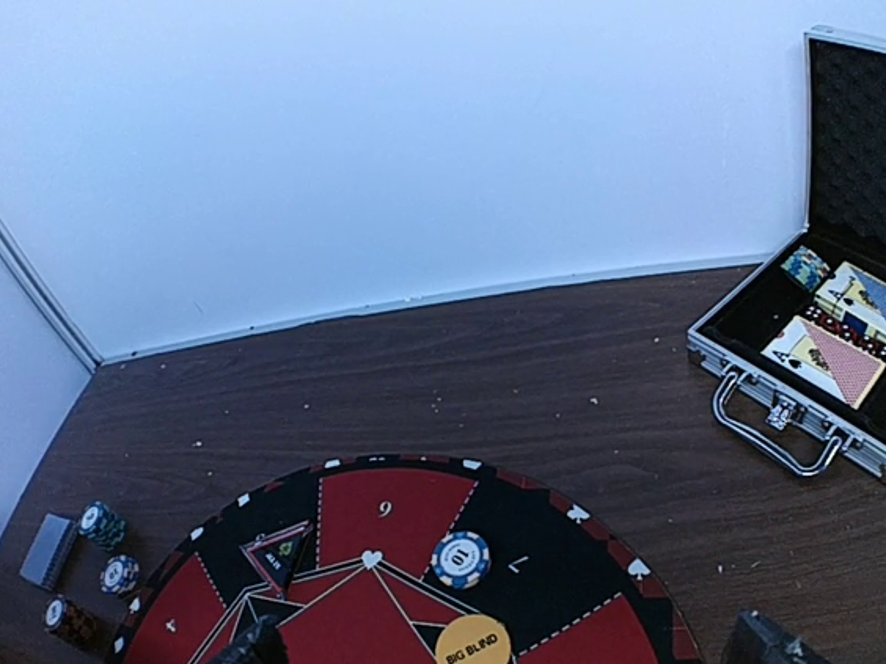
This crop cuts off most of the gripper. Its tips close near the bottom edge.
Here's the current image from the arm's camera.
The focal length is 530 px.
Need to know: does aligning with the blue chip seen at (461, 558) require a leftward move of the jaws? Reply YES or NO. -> YES
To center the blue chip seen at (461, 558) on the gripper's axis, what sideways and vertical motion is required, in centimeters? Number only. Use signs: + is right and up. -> [-3.0, -16.5]
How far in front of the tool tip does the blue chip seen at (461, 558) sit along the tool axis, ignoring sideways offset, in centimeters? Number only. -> 20.2
